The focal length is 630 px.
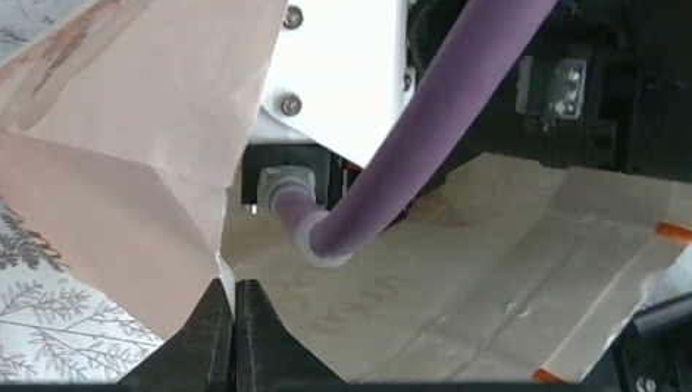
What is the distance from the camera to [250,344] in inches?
3.86

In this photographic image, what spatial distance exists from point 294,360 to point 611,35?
134mm

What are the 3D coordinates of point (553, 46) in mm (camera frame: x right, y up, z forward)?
(57, 42, 189)

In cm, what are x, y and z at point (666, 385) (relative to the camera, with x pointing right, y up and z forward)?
(25.9, -15.6, 55.9)

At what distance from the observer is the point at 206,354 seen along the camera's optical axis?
0.305 feet

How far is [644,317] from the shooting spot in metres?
0.563

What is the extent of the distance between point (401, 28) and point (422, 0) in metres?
0.033

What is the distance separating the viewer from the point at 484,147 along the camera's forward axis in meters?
0.216

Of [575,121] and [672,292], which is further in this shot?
[672,292]

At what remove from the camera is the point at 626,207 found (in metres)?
0.246

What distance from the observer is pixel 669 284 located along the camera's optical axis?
588 mm

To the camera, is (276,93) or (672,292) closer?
(276,93)

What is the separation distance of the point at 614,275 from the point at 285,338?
6.51 inches

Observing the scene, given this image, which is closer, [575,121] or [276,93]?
[276,93]

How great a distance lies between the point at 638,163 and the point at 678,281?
0.458 m

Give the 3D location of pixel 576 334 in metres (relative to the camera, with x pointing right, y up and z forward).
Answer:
(0.074, -0.045, 0.220)

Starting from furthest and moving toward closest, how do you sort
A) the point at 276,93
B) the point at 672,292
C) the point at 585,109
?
the point at 672,292 → the point at 585,109 → the point at 276,93

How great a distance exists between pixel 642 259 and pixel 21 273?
0.305m

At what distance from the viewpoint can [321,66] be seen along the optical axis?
14.8 cm

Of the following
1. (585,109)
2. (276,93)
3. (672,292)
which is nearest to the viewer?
(276,93)

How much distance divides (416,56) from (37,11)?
275mm

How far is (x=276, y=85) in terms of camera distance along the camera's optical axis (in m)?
0.148

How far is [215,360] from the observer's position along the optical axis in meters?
0.091
